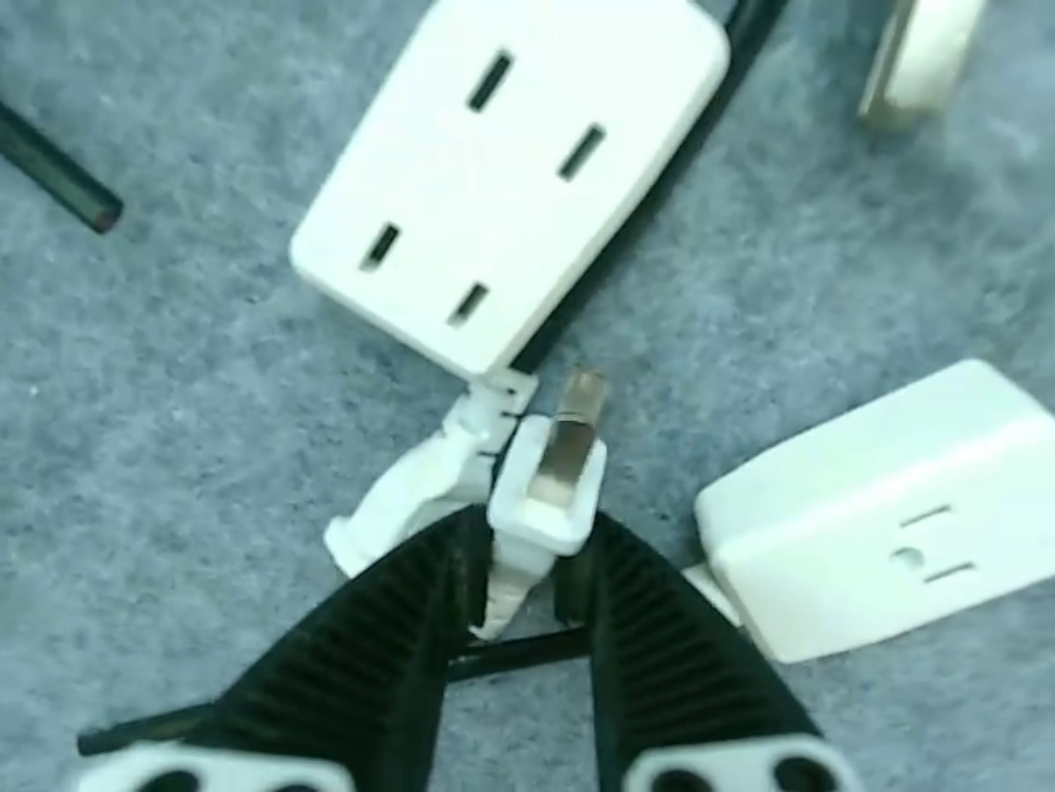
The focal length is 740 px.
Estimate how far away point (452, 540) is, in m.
0.109
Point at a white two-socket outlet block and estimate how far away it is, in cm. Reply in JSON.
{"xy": [511, 160], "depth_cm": 7.9}
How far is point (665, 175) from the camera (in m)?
0.098
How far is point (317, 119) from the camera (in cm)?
9.6
